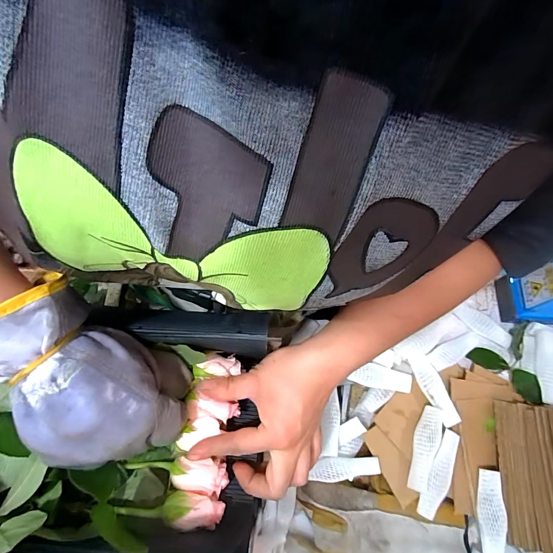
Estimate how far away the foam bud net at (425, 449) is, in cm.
37.7
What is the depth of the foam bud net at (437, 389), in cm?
40.7
